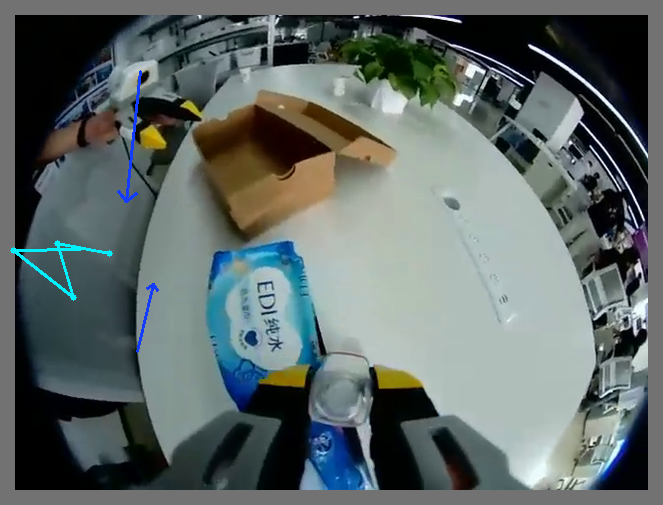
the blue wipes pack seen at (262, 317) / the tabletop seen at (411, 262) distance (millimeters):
211
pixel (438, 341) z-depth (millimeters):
244
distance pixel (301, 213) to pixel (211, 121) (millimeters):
302
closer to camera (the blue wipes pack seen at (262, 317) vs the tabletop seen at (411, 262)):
blue wipes pack
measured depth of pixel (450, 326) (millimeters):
254
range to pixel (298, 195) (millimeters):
270
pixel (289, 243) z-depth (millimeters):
235
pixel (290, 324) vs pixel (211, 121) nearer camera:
pixel (290, 324)
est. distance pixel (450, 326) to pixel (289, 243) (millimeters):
240
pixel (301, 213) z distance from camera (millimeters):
305
